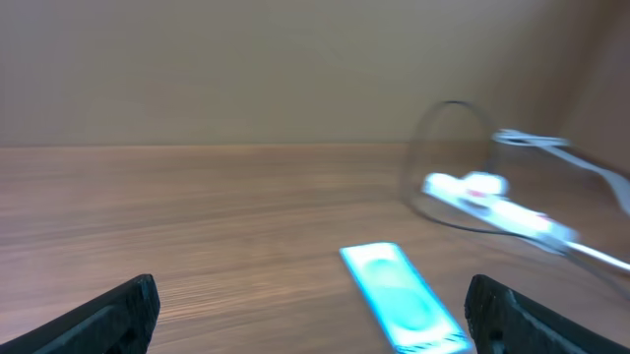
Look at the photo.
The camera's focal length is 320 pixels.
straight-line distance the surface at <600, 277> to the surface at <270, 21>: 0.615 m
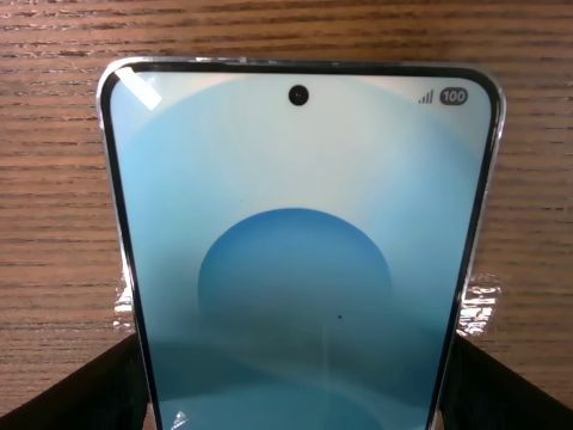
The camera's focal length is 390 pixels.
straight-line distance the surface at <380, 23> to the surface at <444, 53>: 0.013 m
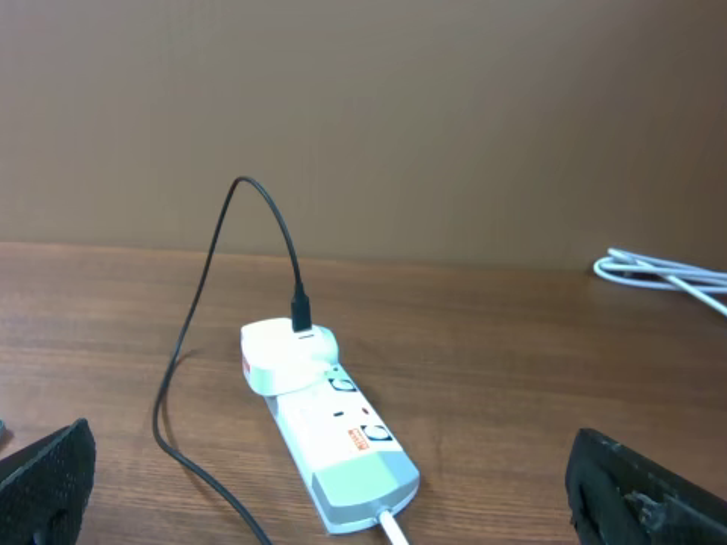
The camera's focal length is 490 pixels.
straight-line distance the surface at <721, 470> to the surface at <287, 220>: 0.490 m
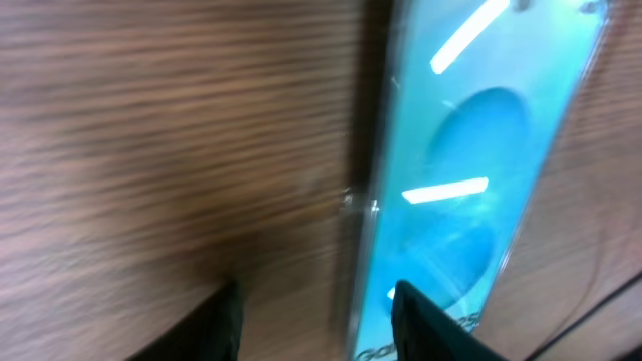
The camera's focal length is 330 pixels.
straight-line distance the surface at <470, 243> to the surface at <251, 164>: 0.088 m
